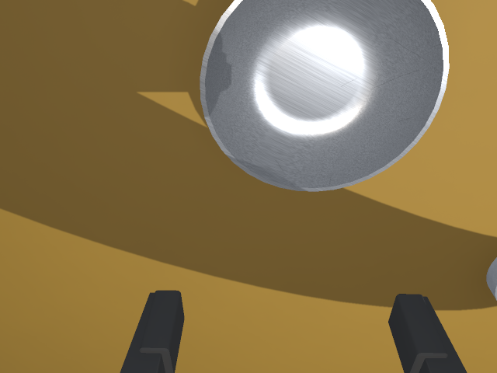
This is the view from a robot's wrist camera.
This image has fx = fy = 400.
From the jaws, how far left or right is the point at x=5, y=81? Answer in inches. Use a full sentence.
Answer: The lateral shift required before the jaws line up with the point at x=5, y=81 is 7.0 inches left.
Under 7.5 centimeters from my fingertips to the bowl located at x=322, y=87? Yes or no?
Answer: No
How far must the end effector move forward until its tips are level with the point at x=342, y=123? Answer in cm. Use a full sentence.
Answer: The forward offset of the point at x=342, y=123 from the gripper's fingertips along the gripper's pointing direction is 17.2 centimeters.
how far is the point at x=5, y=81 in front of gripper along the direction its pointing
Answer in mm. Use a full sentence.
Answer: The approach-axis offset between the TCP and the point at x=5, y=81 is 174 millimeters.
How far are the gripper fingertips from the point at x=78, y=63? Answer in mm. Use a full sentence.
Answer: From the fingertips, the distance to the point at x=78, y=63 comes to 216 millimeters.
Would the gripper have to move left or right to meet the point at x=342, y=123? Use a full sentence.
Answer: The side of the gripper that the point at x=342, y=123 is on is the right.
